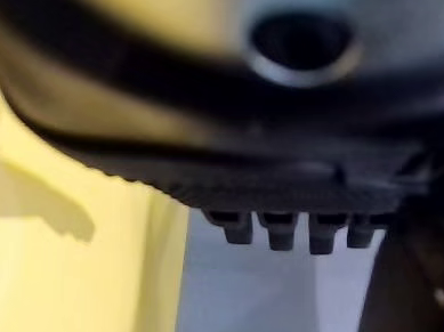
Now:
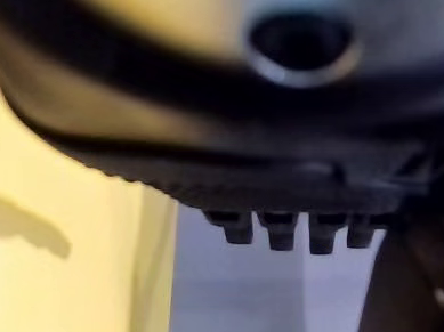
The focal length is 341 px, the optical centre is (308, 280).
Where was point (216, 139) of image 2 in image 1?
on the gripper
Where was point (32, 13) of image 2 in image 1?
on the gripper
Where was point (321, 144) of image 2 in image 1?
on the gripper
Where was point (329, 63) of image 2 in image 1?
on the gripper
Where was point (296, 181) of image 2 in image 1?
on the gripper
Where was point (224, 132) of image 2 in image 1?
on the gripper
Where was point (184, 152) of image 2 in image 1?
on the gripper
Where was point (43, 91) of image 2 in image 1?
on the gripper
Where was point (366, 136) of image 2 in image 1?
on the gripper
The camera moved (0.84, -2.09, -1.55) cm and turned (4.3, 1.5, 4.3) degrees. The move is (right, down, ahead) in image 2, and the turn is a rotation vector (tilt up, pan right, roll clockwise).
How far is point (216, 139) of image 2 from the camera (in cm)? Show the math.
Match in image 1: it moves with the camera, so can't triangulate
Estimated depth ~ 4.7 cm
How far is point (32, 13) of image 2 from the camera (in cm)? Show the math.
Match in image 1: it moves with the camera, so can't triangulate
Estimated depth ~ 3.8 cm
